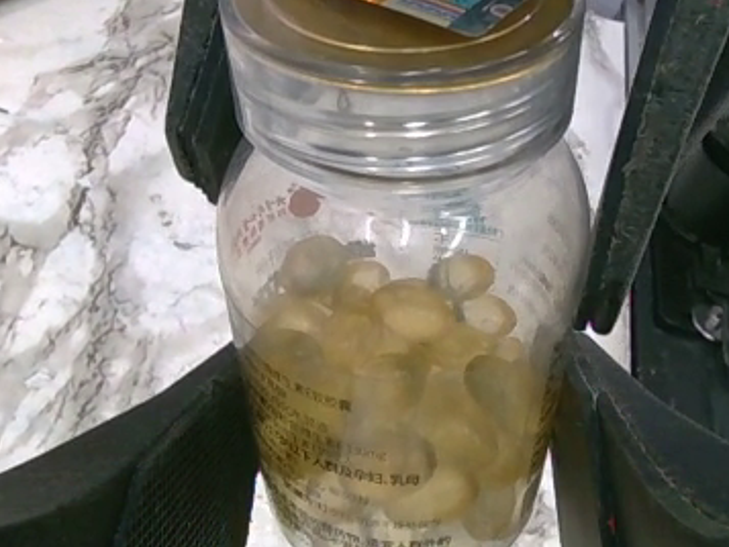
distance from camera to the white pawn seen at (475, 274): not in frame
camera range to the pills seen at (401, 323): 99 mm
sensor-to-point (60, 225) distance: 415 mm
sensor-to-point (695, 256) distance: 486 mm
